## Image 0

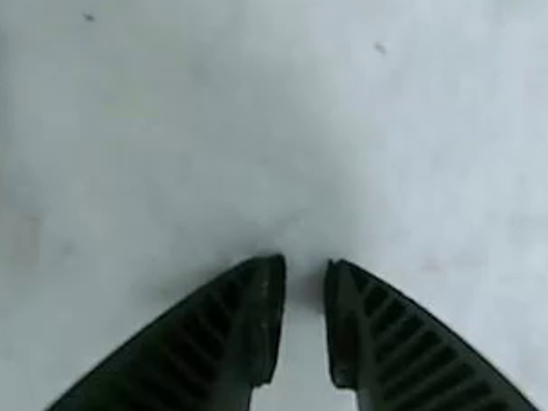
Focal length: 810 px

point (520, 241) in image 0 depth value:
12cm
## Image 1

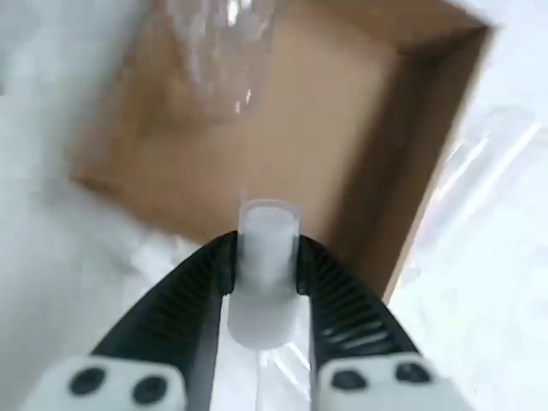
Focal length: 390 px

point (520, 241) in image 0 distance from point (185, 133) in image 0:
5cm
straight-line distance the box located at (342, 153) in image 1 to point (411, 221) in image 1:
6cm
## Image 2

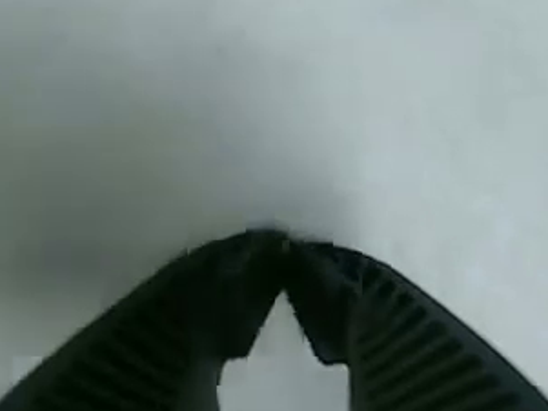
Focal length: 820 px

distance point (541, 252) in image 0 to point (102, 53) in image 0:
7cm
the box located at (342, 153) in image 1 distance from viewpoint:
24cm
